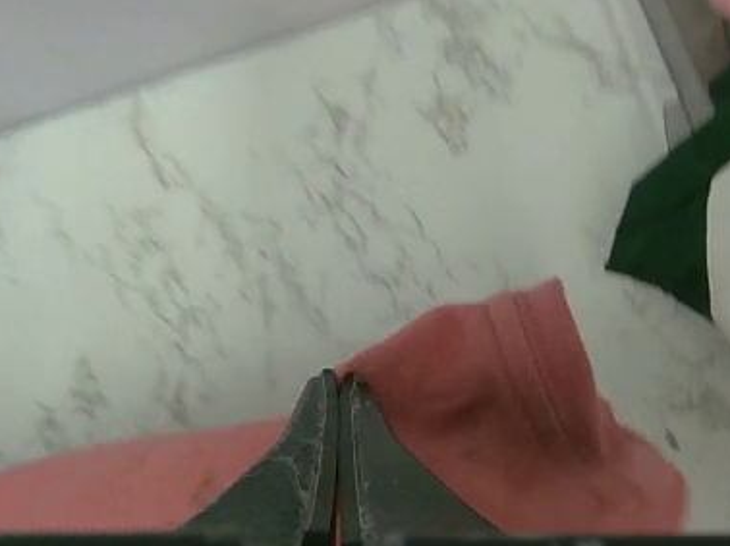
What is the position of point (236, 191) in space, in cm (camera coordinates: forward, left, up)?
(56.2, 9.6, 6.0)

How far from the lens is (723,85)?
1.420ft

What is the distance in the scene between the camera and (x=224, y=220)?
0.557 meters

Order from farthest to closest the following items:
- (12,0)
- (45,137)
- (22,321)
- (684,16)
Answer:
(45,137) → (22,321) → (12,0) → (684,16)

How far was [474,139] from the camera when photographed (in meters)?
0.512

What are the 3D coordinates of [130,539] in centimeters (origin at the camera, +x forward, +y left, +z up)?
(3.4, 1.1, -1.2)

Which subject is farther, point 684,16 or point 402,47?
point 402,47

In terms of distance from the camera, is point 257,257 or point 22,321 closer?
point 257,257

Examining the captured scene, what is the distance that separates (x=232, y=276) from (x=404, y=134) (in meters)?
0.158

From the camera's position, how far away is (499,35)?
1.741 feet

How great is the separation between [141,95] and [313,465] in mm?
579

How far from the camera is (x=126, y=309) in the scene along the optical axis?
561mm

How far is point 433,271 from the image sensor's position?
0.493 meters

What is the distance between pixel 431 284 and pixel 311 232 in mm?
97

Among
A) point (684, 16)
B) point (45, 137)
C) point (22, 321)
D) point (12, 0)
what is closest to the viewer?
point (684, 16)

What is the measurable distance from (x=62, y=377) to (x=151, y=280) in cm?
10.0

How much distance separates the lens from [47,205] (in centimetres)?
61.9

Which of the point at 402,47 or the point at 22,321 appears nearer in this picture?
the point at 402,47

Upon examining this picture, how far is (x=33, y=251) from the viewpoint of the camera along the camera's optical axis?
1.997ft

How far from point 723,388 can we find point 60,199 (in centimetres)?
50.7

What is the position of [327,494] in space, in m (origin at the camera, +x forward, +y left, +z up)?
(0.090, 0.005, -0.027)

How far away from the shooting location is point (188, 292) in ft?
1.800

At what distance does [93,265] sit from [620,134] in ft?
1.299
